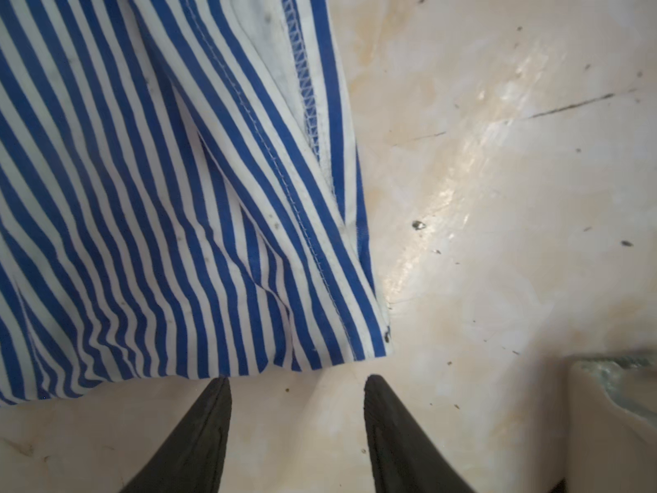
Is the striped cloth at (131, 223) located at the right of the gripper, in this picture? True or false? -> false
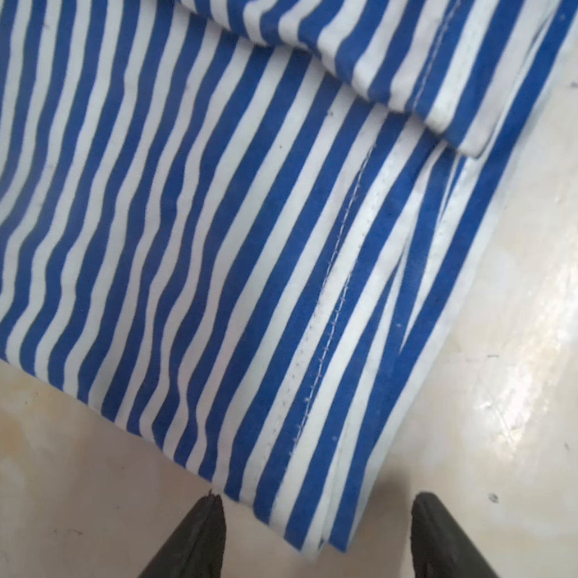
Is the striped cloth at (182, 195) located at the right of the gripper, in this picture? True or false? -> false
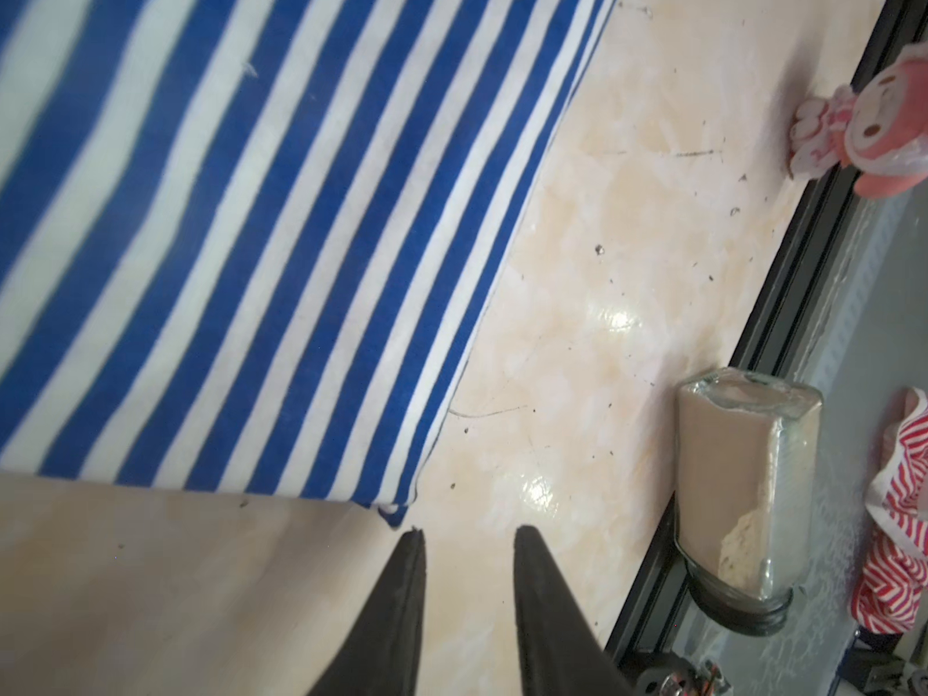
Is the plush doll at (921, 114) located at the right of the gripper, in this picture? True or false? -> true
